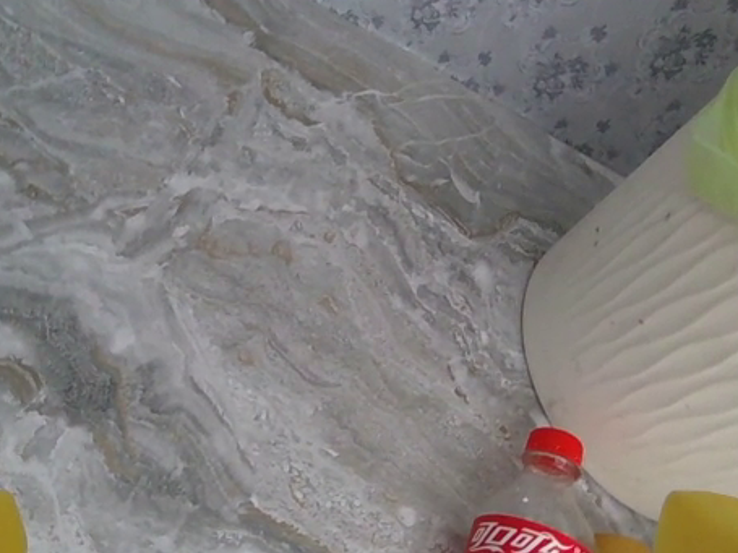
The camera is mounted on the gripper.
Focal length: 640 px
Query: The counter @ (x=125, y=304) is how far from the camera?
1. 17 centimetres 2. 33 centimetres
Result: 2
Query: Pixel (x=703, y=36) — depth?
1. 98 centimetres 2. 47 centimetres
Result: 2
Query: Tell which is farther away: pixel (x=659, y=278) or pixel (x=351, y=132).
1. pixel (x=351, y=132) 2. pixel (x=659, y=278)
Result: 1
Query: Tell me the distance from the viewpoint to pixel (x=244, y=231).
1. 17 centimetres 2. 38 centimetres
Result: 2
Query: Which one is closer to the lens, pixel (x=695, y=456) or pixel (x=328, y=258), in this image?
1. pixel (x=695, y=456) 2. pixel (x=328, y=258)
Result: 1
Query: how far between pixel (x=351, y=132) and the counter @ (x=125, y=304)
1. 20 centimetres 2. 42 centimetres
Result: 1
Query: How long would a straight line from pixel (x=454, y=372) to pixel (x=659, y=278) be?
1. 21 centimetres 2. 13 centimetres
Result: 2
